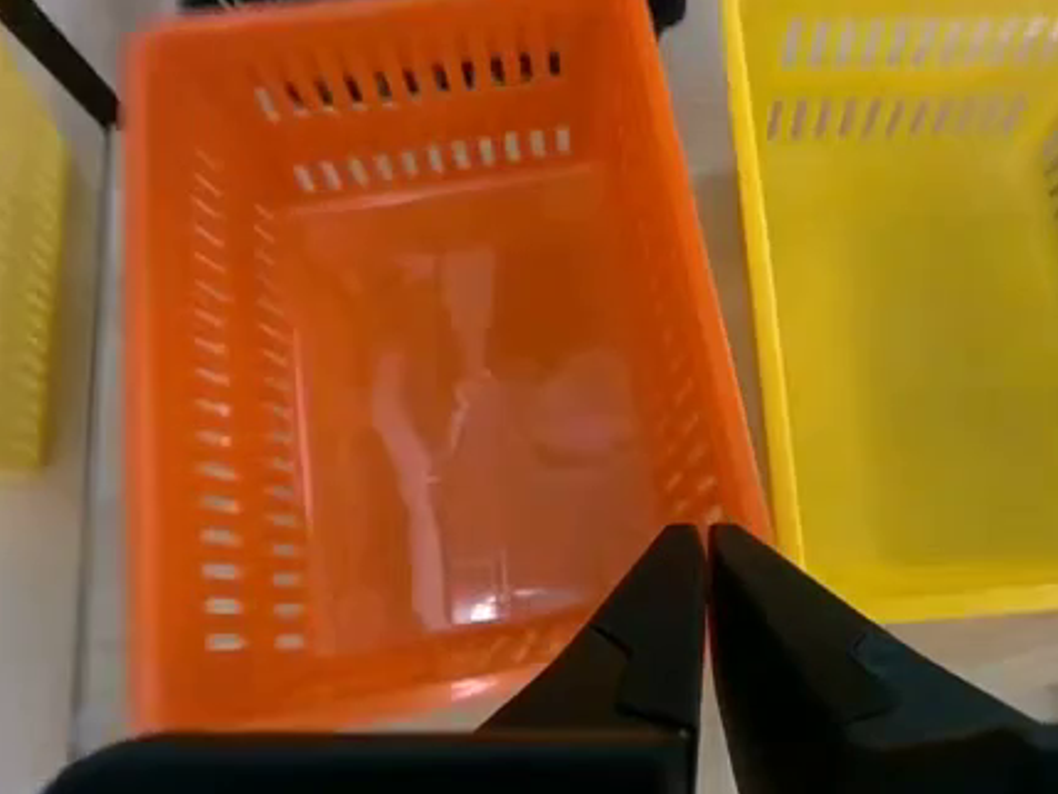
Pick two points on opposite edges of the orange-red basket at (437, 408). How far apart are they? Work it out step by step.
True size ≈ 12.3 cm
Opposite edges: (127, 363), (726, 355)
Size in pixels = √((726 - 127)² + (363 - 355)²) = 599 px
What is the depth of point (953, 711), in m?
0.060
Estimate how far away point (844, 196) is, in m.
0.239
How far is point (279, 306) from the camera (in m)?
0.223
